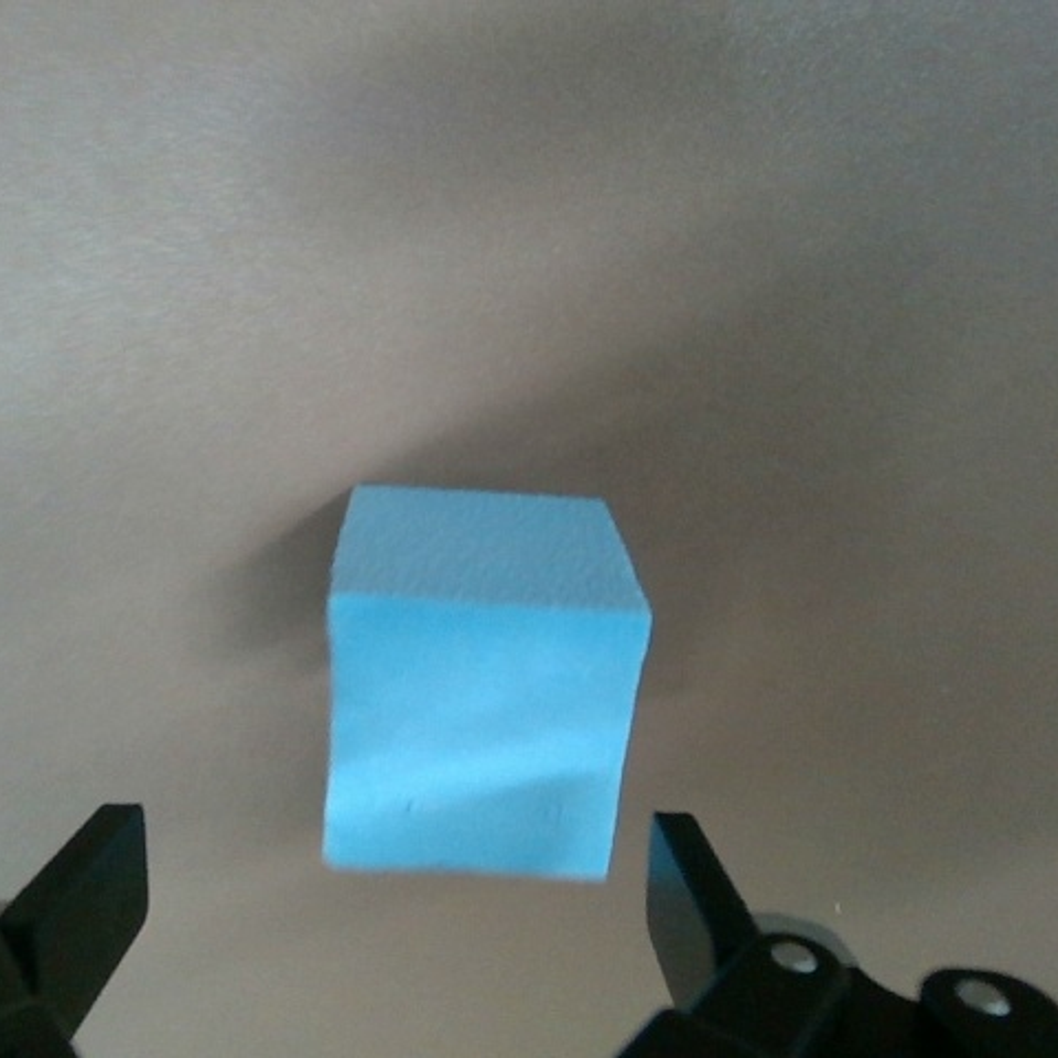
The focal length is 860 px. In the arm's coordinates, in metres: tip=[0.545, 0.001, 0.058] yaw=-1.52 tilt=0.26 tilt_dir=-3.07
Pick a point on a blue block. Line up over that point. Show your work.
Blue block: at (488, 684)
Where the gripper would land: (398, 861)
Gap right in the picture ≈ 0.017 m
Gap up in the picture ≈ 0.040 m
Picture right, in the arm's axes = (cos(yaw), sin(yaw)) = (cos(-1.52), sin(-1.52)) = (0.051, -0.999)
Picture up, in the arm's axes = (-sin(yaw), cos(yaw)) = (0.999, 0.051)
Move = gap right * picture right + gap up * picture up = 0.017 * (0.051, -0.999) + 0.040 * (0.999, 0.051) = (0.041, -0.015) m
Goal = tip + move = (0.545, 0.001) + (0.041, -0.015) = (0.586, -0.014) m
Length of the move = sqrt(0.041^2 + (-0.015)^2) = 0.044 m
Lined up before moving (within 0.02 m)? 0.044 >= 0.02, so no
